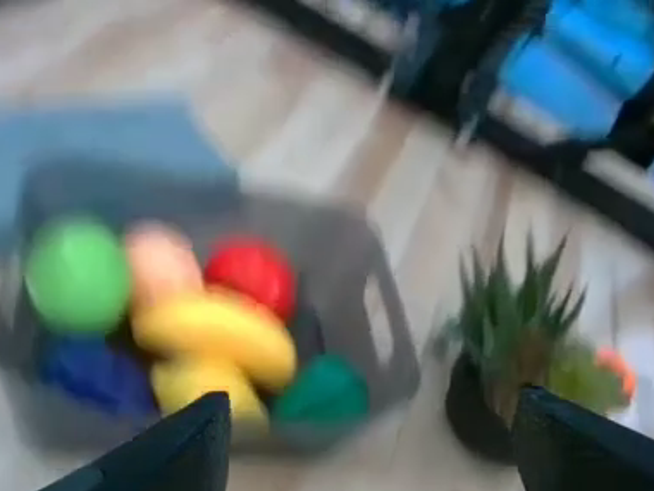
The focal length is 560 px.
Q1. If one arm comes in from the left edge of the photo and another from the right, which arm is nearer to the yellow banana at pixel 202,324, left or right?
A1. left

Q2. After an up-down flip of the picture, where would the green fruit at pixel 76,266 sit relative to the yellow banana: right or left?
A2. left

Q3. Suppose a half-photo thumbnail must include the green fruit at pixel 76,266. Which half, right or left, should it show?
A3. left

